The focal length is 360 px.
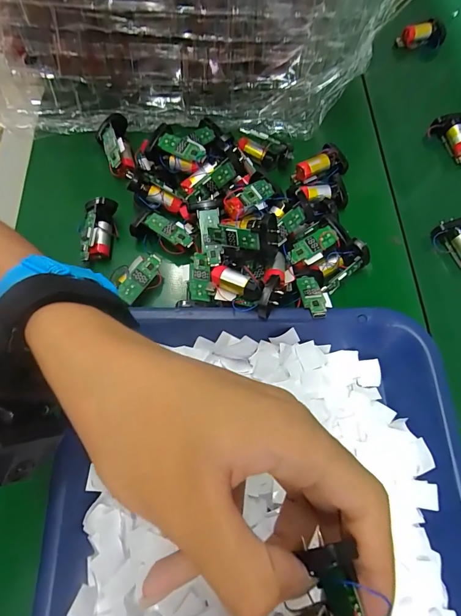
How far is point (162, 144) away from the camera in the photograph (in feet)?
0.97

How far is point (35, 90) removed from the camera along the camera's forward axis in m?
0.33

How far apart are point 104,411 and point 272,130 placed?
322 mm

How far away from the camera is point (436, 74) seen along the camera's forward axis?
1.451 ft

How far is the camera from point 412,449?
0.795 ft

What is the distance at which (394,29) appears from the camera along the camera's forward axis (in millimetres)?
451

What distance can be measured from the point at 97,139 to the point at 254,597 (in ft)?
1.17

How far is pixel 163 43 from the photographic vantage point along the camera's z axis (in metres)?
0.28

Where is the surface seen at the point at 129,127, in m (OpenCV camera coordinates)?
(-0.099, -0.178, 0.353)

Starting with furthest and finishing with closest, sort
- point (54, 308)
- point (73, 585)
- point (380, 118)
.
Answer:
point (380, 118), point (73, 585), point (54, 308)

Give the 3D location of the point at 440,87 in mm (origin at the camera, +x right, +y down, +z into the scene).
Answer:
(262, -275, 447)

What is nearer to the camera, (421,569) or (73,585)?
(73,585)

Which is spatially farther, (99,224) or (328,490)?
(99,224)

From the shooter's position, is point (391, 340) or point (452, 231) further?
point (452, 231)

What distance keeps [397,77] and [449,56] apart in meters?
0.06

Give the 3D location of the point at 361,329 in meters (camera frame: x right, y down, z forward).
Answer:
(0.095, 0.016, 0.259)

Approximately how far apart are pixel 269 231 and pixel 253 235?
11mm

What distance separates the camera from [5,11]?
25.1cm

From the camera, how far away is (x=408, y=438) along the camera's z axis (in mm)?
245

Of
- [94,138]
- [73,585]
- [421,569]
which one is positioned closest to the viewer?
[73,585]

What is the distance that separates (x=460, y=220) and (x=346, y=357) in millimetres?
167

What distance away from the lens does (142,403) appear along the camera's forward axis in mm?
121

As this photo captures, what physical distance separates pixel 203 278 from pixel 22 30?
0.23 m
